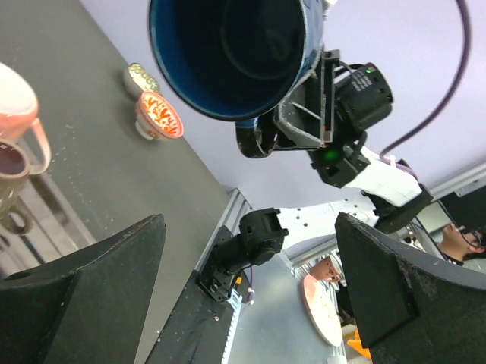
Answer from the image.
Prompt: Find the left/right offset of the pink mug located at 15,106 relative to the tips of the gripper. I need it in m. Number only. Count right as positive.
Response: -0.228

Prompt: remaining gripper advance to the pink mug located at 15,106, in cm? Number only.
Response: 15.7

